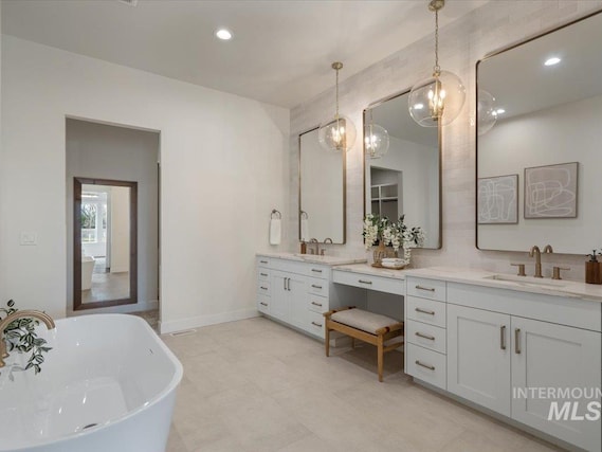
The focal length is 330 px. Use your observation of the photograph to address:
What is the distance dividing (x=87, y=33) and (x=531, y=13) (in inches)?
148

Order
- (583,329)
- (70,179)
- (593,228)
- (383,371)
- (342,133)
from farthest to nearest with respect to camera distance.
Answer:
(70,179) → (342,133) → (383,371) → (593,228) → (583,329)

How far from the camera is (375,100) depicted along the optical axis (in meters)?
3.58

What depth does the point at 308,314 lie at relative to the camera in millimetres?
3646

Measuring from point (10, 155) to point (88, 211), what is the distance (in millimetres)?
1983

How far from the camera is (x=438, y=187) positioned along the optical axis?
2939 millimetres

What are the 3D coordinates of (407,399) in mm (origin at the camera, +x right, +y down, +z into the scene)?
(784, 1273, 2375)

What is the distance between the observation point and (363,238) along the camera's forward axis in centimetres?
360

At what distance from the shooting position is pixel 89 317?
108 inches

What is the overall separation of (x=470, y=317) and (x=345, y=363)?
1.31 meters

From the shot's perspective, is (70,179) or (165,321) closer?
(165,321)

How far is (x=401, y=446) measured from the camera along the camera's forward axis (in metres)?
1.87

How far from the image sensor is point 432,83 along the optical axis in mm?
2615

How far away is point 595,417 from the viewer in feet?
5.37

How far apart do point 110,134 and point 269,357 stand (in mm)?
4114

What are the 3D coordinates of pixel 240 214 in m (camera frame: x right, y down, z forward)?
(-0.84, -0.16, 4.56)

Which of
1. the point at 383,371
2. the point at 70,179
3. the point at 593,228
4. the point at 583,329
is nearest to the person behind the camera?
the point at 583,329

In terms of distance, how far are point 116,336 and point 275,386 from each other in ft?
4.58

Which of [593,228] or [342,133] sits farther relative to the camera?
[342,133]

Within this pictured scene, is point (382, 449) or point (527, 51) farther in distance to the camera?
point (527, 51)

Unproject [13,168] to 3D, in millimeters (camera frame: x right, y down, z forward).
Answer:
(-2697, -535, 3081)

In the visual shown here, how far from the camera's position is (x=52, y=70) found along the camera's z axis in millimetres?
3301

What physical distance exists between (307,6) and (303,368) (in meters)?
3.11
